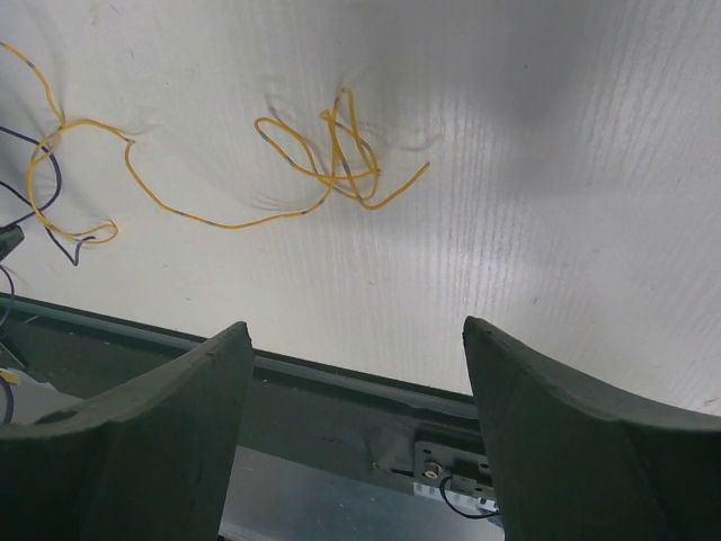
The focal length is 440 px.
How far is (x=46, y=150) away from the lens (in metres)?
0.23

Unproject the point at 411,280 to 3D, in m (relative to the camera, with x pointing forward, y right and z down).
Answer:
(0.217, 0.025, 0.002)

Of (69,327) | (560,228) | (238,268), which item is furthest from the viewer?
(69,327)

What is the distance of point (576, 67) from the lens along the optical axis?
0.441ft

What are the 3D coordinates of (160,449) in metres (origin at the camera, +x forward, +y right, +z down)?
(0.081, -0.038, 0.032)

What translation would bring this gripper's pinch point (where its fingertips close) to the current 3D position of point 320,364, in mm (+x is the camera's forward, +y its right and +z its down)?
(147, -27, 42)

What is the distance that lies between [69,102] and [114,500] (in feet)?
0.68

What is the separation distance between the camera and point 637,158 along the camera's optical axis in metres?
0.15

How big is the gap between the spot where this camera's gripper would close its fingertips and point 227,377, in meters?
0.05

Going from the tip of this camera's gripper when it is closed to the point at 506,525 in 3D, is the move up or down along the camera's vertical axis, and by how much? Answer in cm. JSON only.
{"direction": "down", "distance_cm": 4.6}

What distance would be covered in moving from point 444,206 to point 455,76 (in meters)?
0.05

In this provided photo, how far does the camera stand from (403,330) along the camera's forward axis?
0.805 ft

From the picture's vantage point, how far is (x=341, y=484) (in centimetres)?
42.1

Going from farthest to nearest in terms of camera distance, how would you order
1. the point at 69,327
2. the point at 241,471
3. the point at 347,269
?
1. the point at 241,471
2. the point at 69,327
3. the point at 347,269

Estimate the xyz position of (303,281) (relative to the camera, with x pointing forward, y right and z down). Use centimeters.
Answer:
(24.2, -3.2, 0.2)

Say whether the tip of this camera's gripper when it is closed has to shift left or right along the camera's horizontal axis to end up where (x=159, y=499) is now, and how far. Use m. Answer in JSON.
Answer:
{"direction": "left", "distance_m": 0.036}

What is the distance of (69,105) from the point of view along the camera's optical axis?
20.6 cm

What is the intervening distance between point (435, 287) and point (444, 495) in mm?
223

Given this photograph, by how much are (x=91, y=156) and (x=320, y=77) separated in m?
0.14

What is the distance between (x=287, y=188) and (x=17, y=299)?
12.53 inches

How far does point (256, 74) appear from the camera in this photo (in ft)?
0.55

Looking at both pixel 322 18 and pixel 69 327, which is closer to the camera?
pixel 322 18

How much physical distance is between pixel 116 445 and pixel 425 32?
14.1 centimetres

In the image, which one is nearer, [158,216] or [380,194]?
[380,194]

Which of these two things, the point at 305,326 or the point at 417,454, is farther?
the point at 417,454

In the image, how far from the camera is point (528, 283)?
0.20m

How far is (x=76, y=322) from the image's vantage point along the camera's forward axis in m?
0.37
